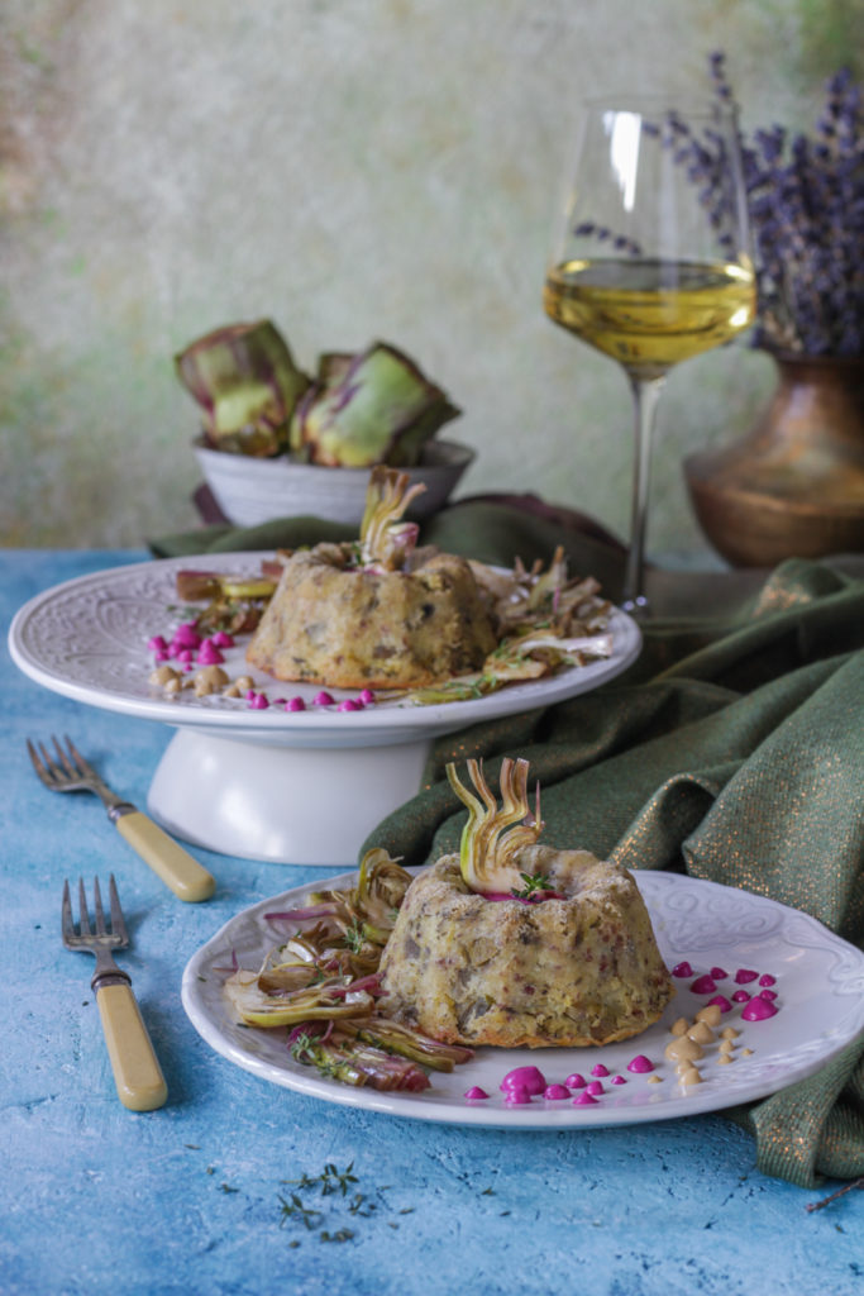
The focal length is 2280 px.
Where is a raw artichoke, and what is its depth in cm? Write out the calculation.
Position in the image: (368, 411)
Opposite edges: (291, 428), (443, 394)
Size in pixels = √((443 - 291)² + (428 - 394)²) = 156 px
Physical size ≈ 7.4 cm
Distance = focal length · physical size / size in pixels = 2280 · 7.4 / 156 = 108.2 cm
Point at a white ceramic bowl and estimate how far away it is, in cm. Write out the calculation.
Position in the image: (319, 485)
Opposite edges: (210, 487), (462, 475)
Size in pixels = √((462 - 210)² + (487 - 475)²) = 252 px
Physical size ≈ 11.8 cm
Distance = focal length · physical size / size in pixels = 2280 · 11.8 / 252 = 106.8 cm
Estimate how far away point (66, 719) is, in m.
0.96
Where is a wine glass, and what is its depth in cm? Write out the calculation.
Position in the image: (652, 256)
Opposite edges: (633, 613), (659, 100)
Size in pixels = √((659 - 633)² + (613 - 100)²) = 514 px
Physical size ≈ 22.0 cm
Distance = focal length · physical size / size in pixels = 2280 · 22.0 / 514 = 97.6 cm
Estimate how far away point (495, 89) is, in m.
1.42
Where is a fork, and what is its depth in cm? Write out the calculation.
Position in the image: (115, 1001)
Opposite edges: (79, 878), (149, 1110)
Size in pixels = √((149 - 79)² + (1110 - 878)²) = 242 px
Physical size ≈ 7.4 cm
Distance = focal length · physical size / size in pixels = 2280 · 7.4 / 242 = 69.7 cm
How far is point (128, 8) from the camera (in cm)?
139.9
